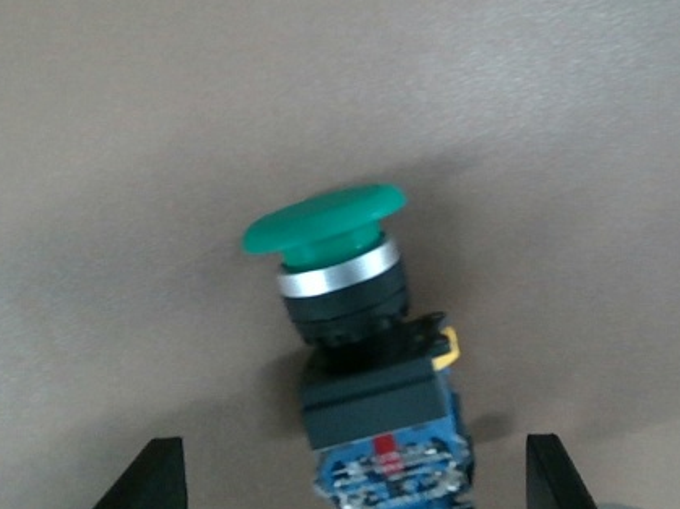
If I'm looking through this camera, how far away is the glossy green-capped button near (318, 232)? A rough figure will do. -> 0.14 meters.
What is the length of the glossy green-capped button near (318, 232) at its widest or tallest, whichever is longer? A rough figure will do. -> 0.04 meters.
